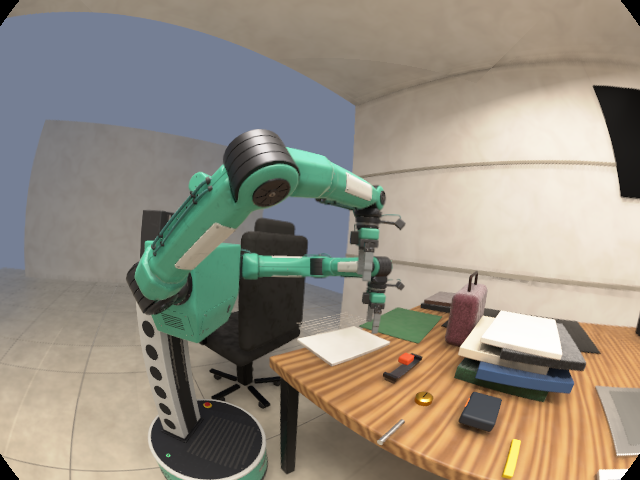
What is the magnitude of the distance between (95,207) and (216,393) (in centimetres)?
434.9

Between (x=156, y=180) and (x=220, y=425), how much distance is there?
15.445ft

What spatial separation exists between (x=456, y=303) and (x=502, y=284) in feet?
4.016

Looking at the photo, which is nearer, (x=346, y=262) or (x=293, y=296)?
(x=346, y=262)

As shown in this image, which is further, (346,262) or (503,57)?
(503,57)

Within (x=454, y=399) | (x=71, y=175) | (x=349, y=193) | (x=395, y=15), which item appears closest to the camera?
(x=349, y=193)

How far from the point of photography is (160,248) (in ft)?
1.158

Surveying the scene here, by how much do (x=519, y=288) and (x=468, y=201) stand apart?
938 mm

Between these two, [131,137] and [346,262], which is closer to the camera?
[346,262]

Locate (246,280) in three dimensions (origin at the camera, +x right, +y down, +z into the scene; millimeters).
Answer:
(-362, 200, 1092)

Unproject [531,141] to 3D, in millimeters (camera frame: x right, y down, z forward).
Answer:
(1910, -890, 1334)

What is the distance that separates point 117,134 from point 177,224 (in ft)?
17.133

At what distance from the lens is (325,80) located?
7.927 ft

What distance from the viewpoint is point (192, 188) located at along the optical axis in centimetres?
60.6

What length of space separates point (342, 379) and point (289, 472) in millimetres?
768

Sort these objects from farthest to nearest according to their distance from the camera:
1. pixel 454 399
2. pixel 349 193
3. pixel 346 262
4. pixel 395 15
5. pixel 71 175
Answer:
pixel 71 175 > pixel 395 15 > pixel 346 262 > pixel 454 399 > pixel 349 193

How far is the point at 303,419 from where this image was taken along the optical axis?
1.222 m

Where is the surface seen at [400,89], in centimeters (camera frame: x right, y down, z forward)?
(102.2, -191.0, 239.0)

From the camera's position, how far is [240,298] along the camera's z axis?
1.097 meters

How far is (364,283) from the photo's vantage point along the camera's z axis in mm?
2738

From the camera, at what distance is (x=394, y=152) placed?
8.181ft

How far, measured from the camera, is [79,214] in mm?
2737

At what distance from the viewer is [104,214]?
10.285ft
